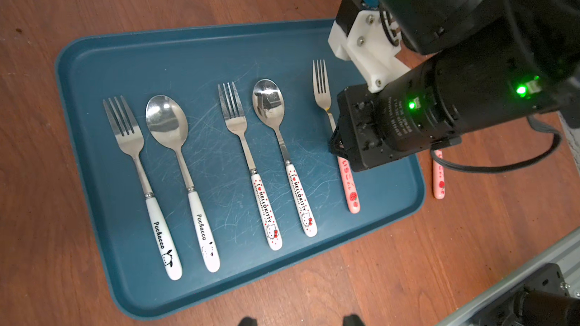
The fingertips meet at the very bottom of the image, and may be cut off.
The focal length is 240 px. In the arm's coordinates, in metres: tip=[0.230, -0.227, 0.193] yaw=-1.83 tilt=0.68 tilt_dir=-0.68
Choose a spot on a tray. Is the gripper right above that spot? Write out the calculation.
Tray: at (86, 61)
Where the gripper would land: (253, 256)
Offset right in the picture ≈ -0.170 m
Offset up in the picture ≈ 0.186 m
Picture right, in the arm's axes = (cos(yaw), sin(yaw)) = (cos(-1.83), sin(-1.83)) = (-0.256, -0.967)
Picture up, in the arm's axes = (-sin(yaw), cos(yaw)) = (0.967, -0.256)
Move = offset right × picture right + offset up × picture up = -0.170 × (-0.256, -0.967) + 0.186 × (0.967, -0.256) = (0.223, 0.117) m
New position = tip + move = (0.230, -0.227) + (0.223, 0.117) = (0.453, -0.110) m
Length of the move = √(0.223² + 0.117²) = 0.252 m
Lined up (within 0.02 m)? 0.252 ≥ 0.02, so no
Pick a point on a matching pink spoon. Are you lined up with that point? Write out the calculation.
Matching pink spoon: at (439, 183)
Where the gripper would land: (253, 256)
Offset right in the picture ≈ 0.261 m
Offset up in the picture ≈ 0.085 m
Picture right, in the arm's axes = (cos(yaw), sin(yaw)) = (cos(-1.83), sin(-1.83)) = (-0.256, -0.967)
Picture up, in the arm's axes = (-sin(yaw), cos(yaw)) = (0.967, -0.256)
Move = offset right × picture right + offset up × picture up = 0.261 × (-0.256, -0.967) + 0.085 × (0.967, -0.256) = (0.015, -0.274) m
New position = tip + move = (0.230, -0.227) + (0.015, -0.274) = (0.245, -0.501) m
Length of the move = √(0.015² + (-0.274)²) = 0.274 m
Lined up (within 0.02 m)? 0.274 ≥ 0.02, so no
